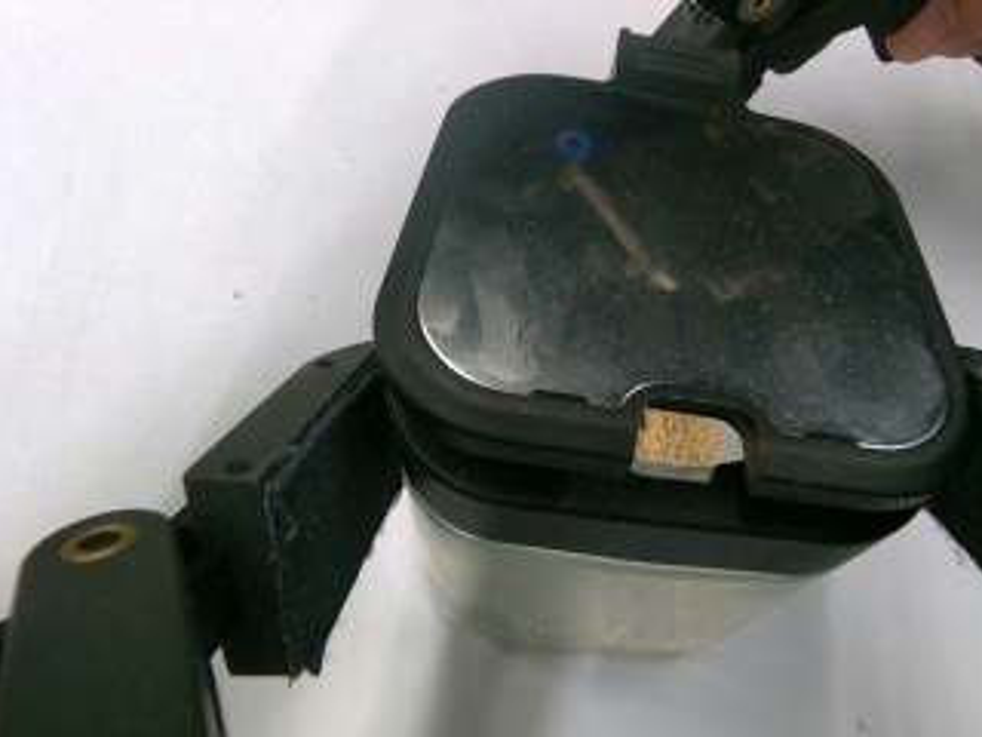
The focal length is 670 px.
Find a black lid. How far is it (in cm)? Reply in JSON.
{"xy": [658, 253], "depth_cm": 8.2}
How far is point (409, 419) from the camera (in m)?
0.073
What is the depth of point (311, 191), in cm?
20.8
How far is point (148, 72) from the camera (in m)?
0.225
